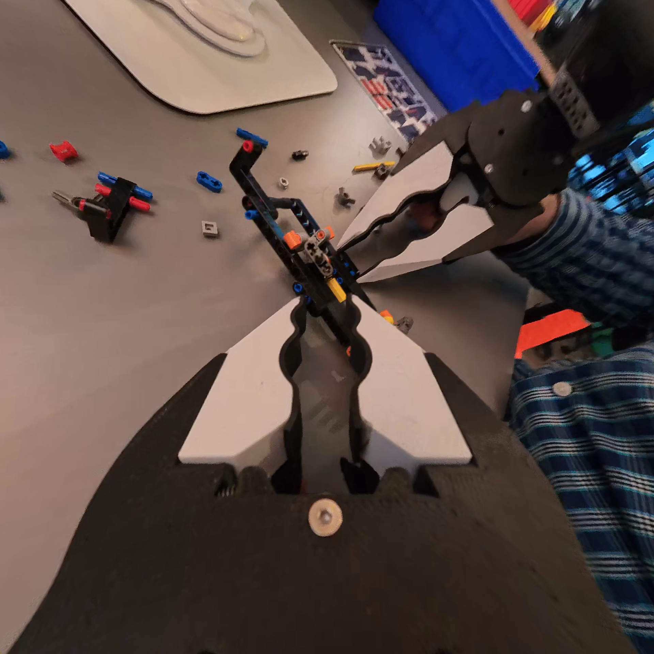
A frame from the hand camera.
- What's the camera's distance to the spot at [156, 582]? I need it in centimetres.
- Its depth is about 4.2 centimetres.
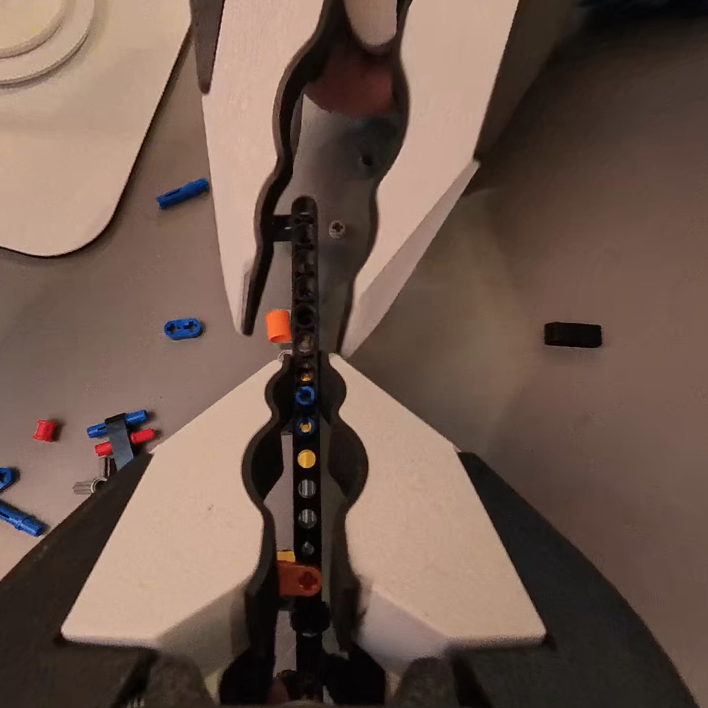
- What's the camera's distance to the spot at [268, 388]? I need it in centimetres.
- Its depth is about 11.4 centimetres.
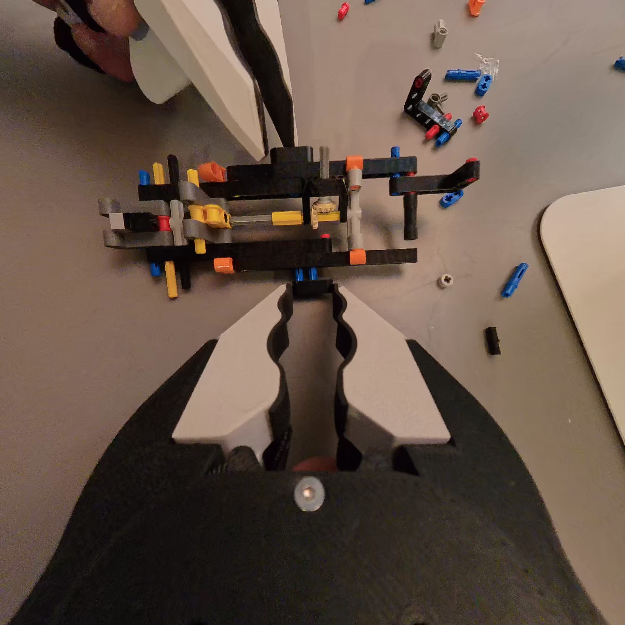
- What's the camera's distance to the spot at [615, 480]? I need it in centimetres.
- Its depth is about 14.0 centimetres.
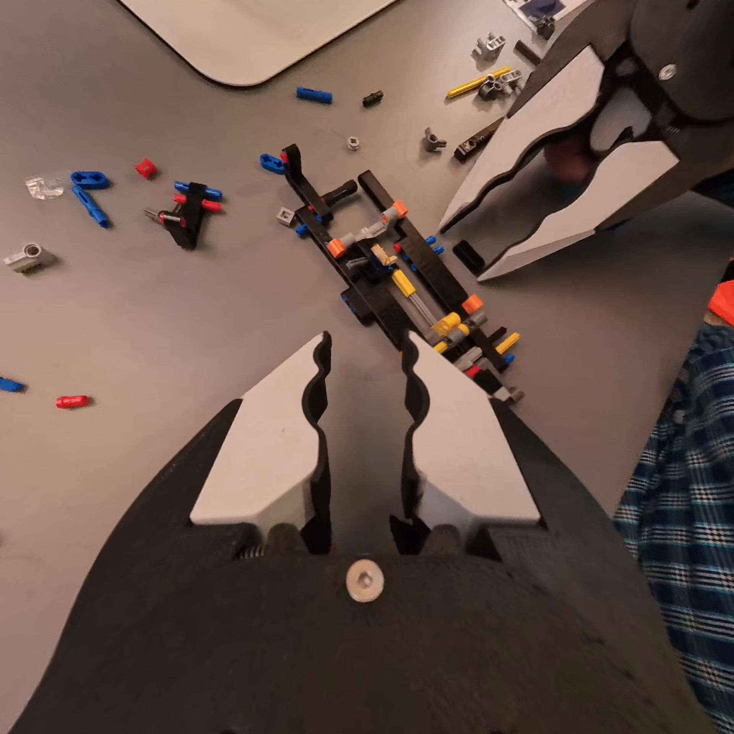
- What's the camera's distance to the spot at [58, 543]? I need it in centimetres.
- Its depth is about 13.2 centimetres.
